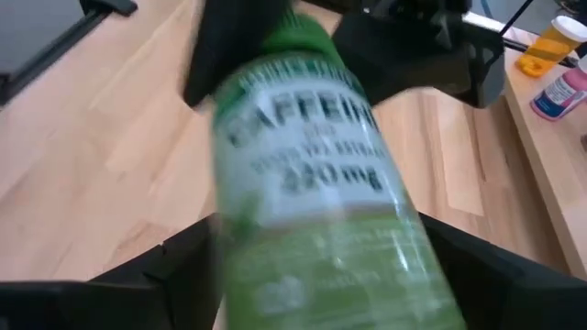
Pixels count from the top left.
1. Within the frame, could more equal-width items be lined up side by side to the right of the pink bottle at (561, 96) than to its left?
No
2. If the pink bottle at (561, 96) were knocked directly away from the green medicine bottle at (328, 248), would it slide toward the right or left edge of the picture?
Right
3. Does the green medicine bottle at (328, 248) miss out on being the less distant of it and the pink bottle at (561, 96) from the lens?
No
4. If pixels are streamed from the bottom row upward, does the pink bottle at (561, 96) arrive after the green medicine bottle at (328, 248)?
Yes
